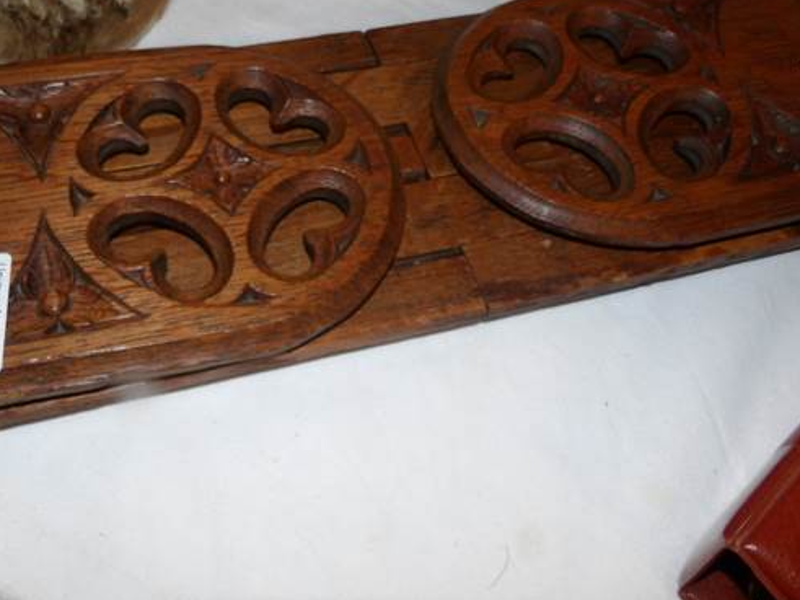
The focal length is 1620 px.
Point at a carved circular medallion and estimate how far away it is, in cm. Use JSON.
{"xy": [194, 214], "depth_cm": 47.4}
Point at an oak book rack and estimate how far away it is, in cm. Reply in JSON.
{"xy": [320, 198], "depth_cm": 49.8}
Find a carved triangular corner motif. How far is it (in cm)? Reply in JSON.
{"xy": [33, 113], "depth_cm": 48.9}
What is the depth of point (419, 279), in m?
0.485
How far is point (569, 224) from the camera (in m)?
0.487
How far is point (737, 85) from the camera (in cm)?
52.5
